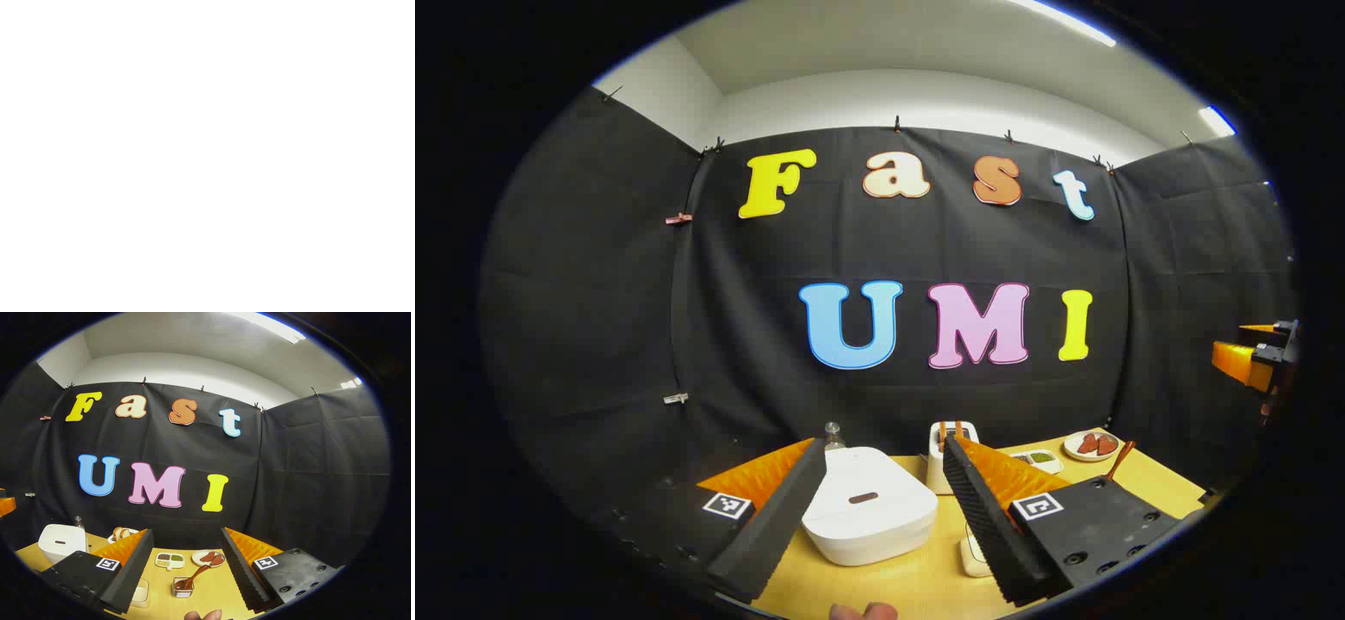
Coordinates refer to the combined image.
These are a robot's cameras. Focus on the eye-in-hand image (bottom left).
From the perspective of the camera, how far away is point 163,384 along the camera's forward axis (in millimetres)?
974

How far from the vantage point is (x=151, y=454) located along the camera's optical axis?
854mm

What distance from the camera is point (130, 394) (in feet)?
2.786

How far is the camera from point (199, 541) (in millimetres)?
874

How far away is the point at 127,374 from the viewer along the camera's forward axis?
839 millimetres

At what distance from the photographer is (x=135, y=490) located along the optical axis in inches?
30.76

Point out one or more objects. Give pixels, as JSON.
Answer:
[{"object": "shallow white container", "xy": [138, 592]}, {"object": "small clear holder", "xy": [182, 589]}, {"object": "cooker", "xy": [59, 543]}]

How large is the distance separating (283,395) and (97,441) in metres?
2.613

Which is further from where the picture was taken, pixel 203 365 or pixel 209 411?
pixel 203 365

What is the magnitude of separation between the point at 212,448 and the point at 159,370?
1.083m

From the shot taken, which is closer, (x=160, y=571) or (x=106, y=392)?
(x=160, y=571)

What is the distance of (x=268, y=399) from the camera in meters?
1.616

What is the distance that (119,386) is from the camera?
79.5 cm

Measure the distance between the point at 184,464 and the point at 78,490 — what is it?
0.803 meters

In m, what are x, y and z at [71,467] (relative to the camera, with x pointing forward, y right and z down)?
(0.599, -0.901, 0.004)

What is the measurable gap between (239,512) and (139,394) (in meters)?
1.355

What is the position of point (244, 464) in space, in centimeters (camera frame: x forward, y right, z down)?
(110.0, 32.3, -1.1)

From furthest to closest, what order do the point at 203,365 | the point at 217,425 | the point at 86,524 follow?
the point at 203,365, the point at 217,425, the point at 86,524
